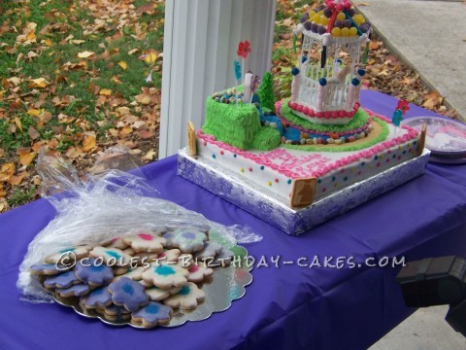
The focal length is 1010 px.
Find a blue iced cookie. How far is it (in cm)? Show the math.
Location: (185, 239)
Endpoints: (163, 236), (205, 240)
Size in pixels = sqrt((205 - 163)**2 + (240 - 236)**2) = 42 px
True size ~ 7.0 cm
Distance from the camera = focal length * true size / size in pixels = 1010 * 7.0 / 42 = 168.3 cm
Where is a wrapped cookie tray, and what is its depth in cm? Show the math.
Location: (130, 250)
Endpoints: (49, 225), (247, 285)
Size in pixels = sqrt((247 - 49)**2 + (285 - 225)**2) = 207 px
True size ~ 33.5 cm
Distance from the camera = focal length * true size / size in pixels = 1010 * 33.5 / 207 = 163.5 cm
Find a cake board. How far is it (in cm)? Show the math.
Location: (281, 208)
Endpoints: (178, 173), (422, 173)
Size in pixels = 422 - 178 = 244 px
True size ~ 45.1 cm
Distance from the camera = focal length * true size / size in pixels = 1010 * 45.1 / 244 = 186.7 cm
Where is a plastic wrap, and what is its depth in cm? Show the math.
Location: (105, 212)
Endpoints: (35, 237), (258, 235)
Size in pixels = sqrt((258 - 35)**2 + (237 - 235)**2) = 223 px
True size ~ 38.7 cm
Distance from the camera = focal length * true size / size in pixels = 1010 * 38.7 / 223 = 175.3 cm
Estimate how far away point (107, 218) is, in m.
1.69
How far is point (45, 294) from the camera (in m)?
1.57
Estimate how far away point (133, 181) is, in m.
1.89
